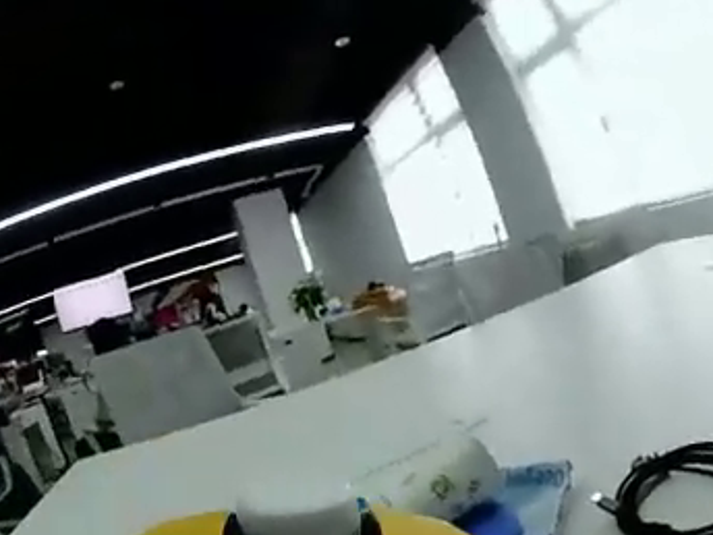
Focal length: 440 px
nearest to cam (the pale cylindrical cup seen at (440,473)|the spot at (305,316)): The pale cylindrical cup seen at (440,473).
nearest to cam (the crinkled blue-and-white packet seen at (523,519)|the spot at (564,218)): The crinkled blue-and-white packet seen at (523,519).
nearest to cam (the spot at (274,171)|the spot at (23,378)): The spot at (23,378).
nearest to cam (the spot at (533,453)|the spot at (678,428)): The spot at (678,428).
